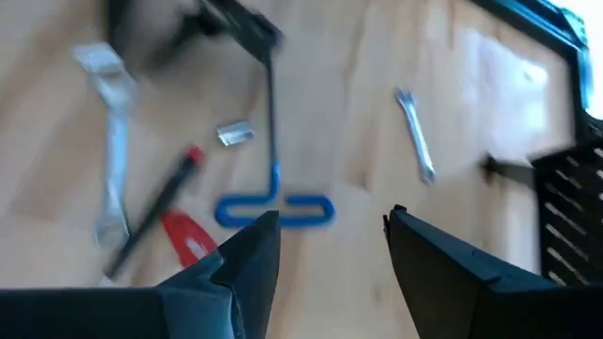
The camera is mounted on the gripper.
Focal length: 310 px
### Is point (x=105, y=28) more in the foreground than point (x=333, y=58)?
Yes.

### Point (x=11, y=273) nearer to the lens than point (x=574, y=234)?
Yes.

### More than 20 centimeters between the camera and point (x=340, y=86)?
Yes.

### Distance of point (x=324, y=93) relative to point (x=340, y=86)? (Unit: centimetres) Number only.
2.2

### From the viewpoint of this shot, is point (x=324, y=93) under 59 centimeters away?
Yes.

### Point (x=522, y=308) is less than 3 centimeters from camera, true?
No.

